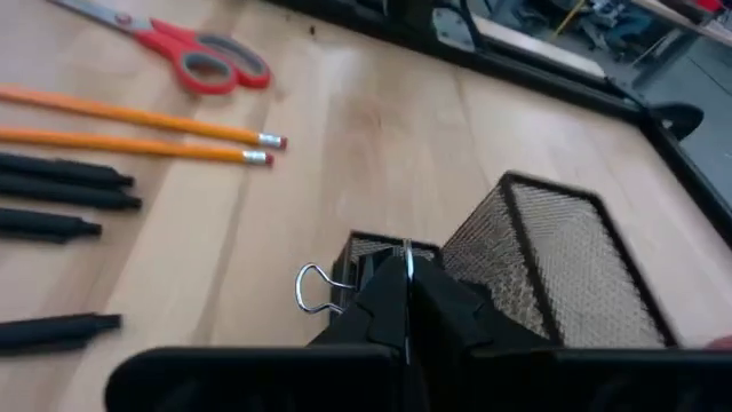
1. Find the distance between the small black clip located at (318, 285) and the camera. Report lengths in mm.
208
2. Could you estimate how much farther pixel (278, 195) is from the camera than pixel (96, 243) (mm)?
56
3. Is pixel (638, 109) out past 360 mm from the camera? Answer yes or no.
yes
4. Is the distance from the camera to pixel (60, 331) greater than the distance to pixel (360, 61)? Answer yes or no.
no
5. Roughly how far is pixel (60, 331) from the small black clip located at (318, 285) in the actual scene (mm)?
114
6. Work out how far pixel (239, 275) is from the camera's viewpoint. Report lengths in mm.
196
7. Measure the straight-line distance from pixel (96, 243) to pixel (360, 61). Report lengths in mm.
284
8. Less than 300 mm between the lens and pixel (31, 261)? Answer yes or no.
yes
